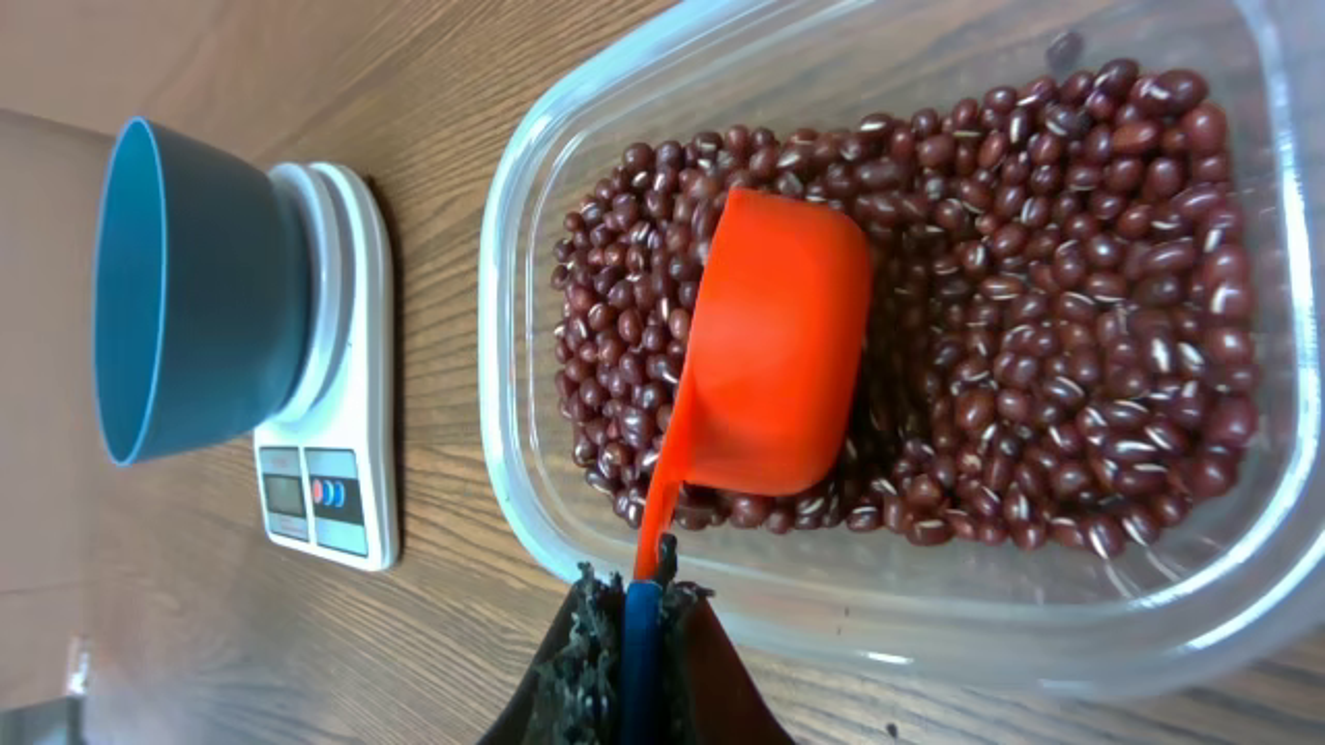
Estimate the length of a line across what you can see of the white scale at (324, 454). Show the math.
Actual size ≈ 21.2 cm
Edge pixels: (318, 163), (327, 556)
Apparent size = √((327 − 318)² + (556 − 163)²) = 393 px
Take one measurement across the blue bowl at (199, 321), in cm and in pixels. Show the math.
Actual size ≈ 13.8 cm
Edge pixels: (201, 143), (201, 445)
Apparent size = 445 − 143 = 302 px
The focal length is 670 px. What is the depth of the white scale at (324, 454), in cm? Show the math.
Depth = focal length × actual size ÷ apparent size = 670 × 21.2 ÷ 393 = 36.1 cm
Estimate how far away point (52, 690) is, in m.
0.912
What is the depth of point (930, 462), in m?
0.138
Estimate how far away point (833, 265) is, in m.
0.121
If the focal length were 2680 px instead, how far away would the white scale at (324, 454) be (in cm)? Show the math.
Depth = focal length × actual size ÷ apparent size = 2680 × 21.2 ÷ 393 = 144.6 cm
